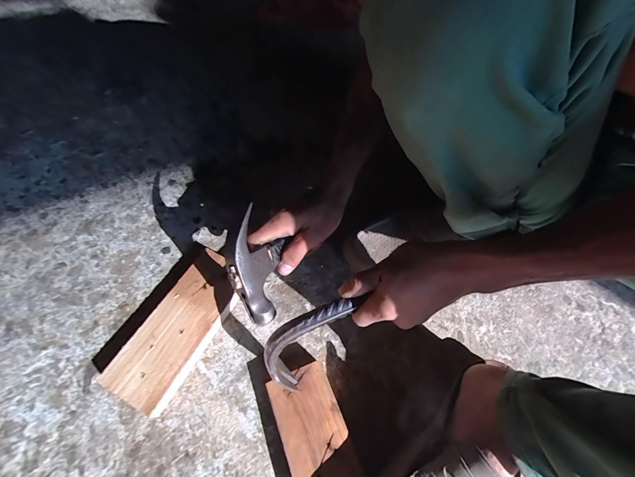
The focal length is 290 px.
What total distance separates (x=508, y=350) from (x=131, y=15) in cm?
122.0

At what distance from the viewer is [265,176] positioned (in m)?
0.527

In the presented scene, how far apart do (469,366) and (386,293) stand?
204 mm

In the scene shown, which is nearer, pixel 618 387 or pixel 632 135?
pixel 632 135

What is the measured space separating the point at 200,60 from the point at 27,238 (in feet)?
1.806

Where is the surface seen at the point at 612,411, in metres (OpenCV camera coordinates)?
(0.231, 0.135, 0.223)

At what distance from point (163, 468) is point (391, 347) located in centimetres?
30.9

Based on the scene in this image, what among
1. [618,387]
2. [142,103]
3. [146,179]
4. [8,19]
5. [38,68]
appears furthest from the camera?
[8,19]

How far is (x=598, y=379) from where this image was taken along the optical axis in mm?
391

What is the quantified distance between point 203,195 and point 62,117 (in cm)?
36.9

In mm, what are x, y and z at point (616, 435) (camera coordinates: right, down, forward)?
(215, 141, 206)

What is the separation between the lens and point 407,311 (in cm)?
26.0

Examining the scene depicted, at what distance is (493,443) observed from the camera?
0.264 metres

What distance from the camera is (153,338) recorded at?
1.192ft

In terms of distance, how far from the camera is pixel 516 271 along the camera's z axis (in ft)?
0.733

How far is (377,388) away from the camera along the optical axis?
371mm

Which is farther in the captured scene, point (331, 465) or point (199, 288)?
point (199, 288)

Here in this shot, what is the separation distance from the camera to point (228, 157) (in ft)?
1.803

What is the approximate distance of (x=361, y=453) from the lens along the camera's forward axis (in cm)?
31.4

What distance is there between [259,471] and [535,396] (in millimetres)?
295

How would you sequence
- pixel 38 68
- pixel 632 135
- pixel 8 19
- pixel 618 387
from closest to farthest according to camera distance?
pixel 632 135
pixel 618 387
pixel 38 68
pixel 8 19

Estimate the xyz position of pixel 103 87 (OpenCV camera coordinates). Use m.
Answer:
(-0.484, -0.340, 0.644)

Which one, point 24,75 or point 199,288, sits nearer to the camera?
point 199,288
